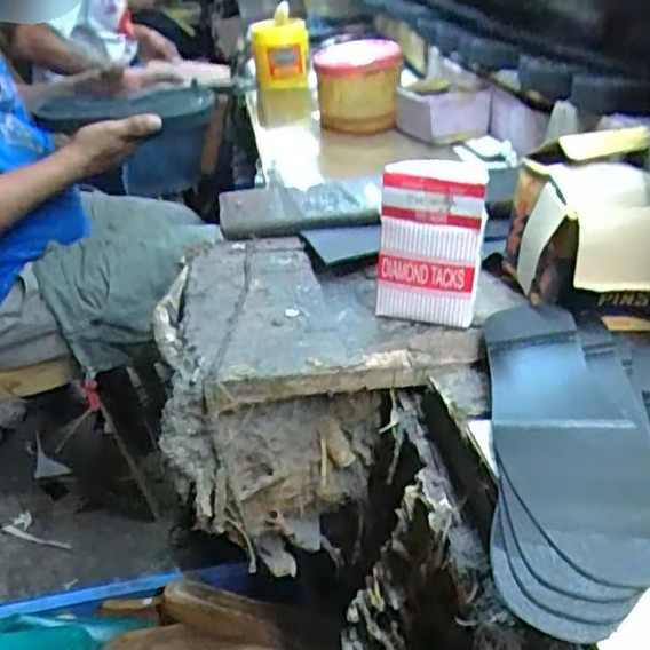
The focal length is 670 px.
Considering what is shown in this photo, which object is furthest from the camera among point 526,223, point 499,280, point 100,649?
point 100,649

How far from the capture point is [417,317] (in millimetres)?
512

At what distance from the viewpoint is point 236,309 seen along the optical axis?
0.539 metres

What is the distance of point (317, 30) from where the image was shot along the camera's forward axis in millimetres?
1376

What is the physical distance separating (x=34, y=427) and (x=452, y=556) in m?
1.319

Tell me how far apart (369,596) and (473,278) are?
239 millimetres

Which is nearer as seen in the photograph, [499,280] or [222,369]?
[222,369]

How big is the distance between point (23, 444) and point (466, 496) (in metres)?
1.267

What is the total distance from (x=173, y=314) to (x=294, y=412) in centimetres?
14.7

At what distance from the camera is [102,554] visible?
1.183m

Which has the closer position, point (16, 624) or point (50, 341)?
point (16, 624)

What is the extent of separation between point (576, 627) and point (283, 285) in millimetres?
358

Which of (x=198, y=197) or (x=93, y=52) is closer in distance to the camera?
(x=93, y=52)

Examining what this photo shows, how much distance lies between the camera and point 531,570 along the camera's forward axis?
1.015 feet

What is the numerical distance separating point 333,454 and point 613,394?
0.688 feet

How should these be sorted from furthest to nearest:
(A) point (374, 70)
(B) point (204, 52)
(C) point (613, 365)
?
(B) point (204, 52)
(A) point (374, 70)
(C) point (613, 365)

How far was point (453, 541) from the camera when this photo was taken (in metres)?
0.395

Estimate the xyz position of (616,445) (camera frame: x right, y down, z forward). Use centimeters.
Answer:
(15.8, 6.6, 36.6)

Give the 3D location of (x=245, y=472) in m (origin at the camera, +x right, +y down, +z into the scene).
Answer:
(-0.057, 0.106, 0.487)

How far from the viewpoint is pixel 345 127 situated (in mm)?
898

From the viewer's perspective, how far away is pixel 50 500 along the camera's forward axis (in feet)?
4.280

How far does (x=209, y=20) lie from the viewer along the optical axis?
2.323 metres

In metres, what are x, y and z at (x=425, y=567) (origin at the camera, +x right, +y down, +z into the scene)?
(0.064, 0.154, 0.428)
